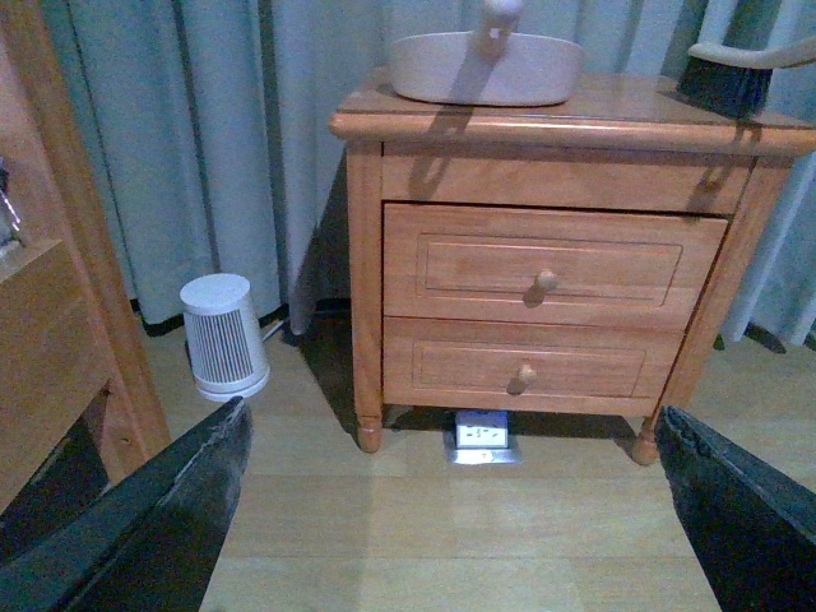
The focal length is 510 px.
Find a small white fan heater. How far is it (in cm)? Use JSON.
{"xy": [227, 357], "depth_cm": 86.5}
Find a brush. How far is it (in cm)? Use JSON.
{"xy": [727, 79], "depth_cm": 57.5}
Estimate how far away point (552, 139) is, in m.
0.499
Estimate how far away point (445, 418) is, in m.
0.855
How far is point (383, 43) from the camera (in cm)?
78.5
